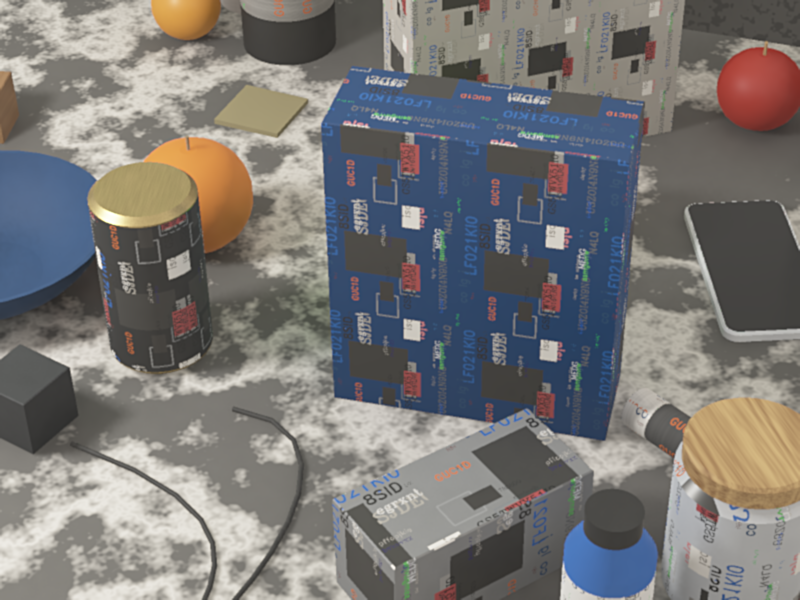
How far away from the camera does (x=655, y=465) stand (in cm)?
101.0

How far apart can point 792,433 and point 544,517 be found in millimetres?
138

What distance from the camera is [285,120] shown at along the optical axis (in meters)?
1.301

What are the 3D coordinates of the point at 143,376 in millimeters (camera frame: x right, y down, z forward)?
(-162, 48, 1078)

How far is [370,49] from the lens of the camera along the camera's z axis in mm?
1391

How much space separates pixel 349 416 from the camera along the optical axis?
1047 millimetres

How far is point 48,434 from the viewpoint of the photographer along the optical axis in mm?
1029

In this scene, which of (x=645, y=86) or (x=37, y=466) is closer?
(x=37, y=466)

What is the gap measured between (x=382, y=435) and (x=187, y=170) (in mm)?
233

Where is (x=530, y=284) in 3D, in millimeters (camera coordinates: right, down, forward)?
(74, -9, 967)

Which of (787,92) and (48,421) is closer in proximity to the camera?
(48,421)

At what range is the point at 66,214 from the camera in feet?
3.881

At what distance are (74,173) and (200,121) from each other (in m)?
0.155

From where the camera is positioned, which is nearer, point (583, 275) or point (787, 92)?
point (583, 275)

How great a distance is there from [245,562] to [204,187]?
0.285m

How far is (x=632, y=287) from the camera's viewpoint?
3.750ft

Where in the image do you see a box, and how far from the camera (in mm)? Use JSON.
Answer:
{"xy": [479, 246], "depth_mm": 959}

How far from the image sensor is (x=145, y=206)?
1012mm
